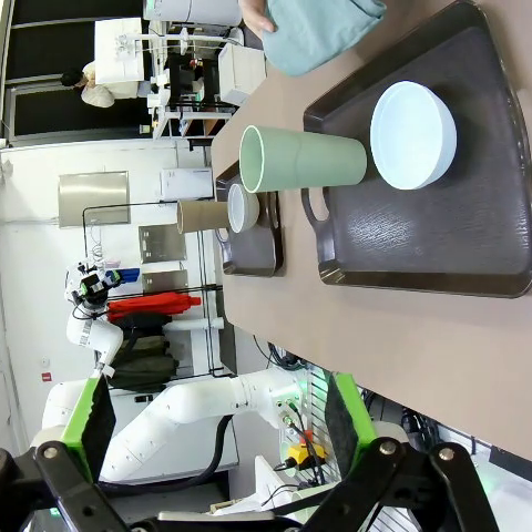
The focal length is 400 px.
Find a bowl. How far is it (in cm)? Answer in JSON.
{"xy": [413, 132], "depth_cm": 35.7}
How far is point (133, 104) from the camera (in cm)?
521.8
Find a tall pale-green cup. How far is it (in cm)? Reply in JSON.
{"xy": [280, 160], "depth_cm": 46.3}
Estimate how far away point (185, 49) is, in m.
3.677
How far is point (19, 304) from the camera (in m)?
4.685
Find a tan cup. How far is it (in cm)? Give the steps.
Location: (195, 215)
Endpoints: (203, 201), (203, 229)
Span in pixels = 229 - 201 = 28 px
Real span ~ 7.3 cm
Distance from the camera = focal length * real span / span in pixels = 400 * 7.3 / 28 = 104.3 cm
